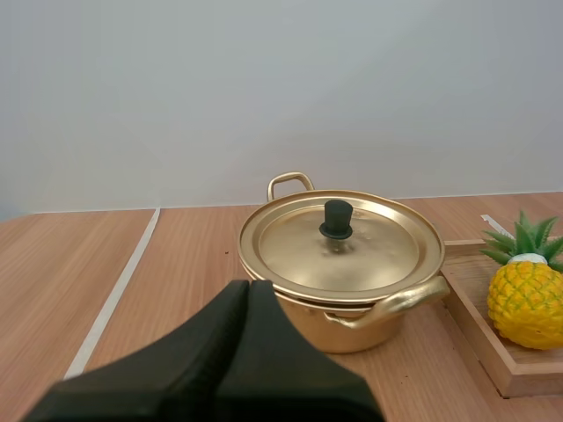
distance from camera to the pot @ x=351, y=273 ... 9.8 inches
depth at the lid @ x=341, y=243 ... 10.9 inches
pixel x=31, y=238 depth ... 17.1 inches
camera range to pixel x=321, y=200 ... 14.1 inches
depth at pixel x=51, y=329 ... 11.9 inches
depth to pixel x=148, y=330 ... 11.8 inches
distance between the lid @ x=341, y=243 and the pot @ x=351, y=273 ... 1.4 inches
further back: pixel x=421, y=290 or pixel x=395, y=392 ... pixel x=395, y=392
